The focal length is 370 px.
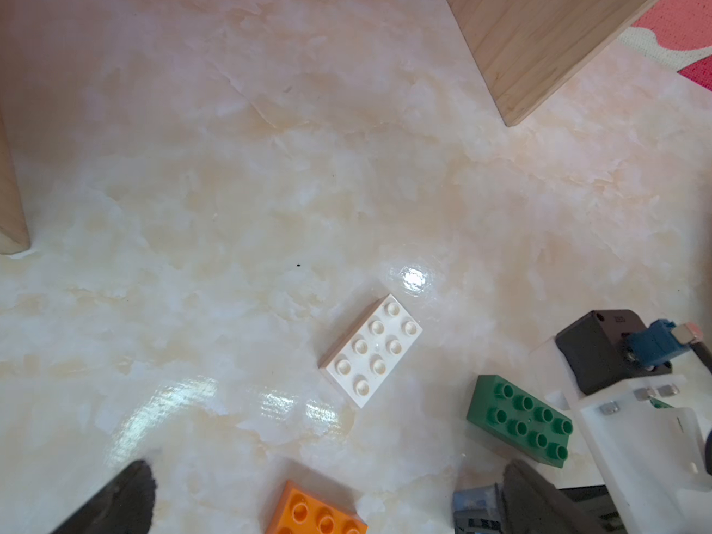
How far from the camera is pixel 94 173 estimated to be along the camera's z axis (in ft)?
0.730

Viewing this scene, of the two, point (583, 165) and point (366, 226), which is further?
point (583, 165)

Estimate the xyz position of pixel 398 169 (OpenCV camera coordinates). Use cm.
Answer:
(3.2, -7.3, 29.5)

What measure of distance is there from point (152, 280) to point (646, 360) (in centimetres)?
26.4

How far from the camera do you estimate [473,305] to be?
28.4 cm

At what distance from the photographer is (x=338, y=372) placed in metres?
0.217

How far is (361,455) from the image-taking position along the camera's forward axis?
22.9cm

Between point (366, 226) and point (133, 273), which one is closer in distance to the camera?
point (133, 273)

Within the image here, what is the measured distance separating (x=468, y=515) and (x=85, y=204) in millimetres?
294

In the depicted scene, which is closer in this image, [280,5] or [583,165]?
[280,5]

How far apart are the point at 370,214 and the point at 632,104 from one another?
1.092ft

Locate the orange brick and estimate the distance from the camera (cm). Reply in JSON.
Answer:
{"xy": [316, 531], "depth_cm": 19.3}

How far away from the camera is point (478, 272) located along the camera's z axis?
29.3 centimetres

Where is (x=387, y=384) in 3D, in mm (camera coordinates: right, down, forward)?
(20, 73, 246)

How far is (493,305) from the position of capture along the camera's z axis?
28.9 centimetres

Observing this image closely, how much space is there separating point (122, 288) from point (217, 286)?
0.055m

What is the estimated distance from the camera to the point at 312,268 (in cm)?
25.1

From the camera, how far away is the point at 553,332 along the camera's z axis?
300mm
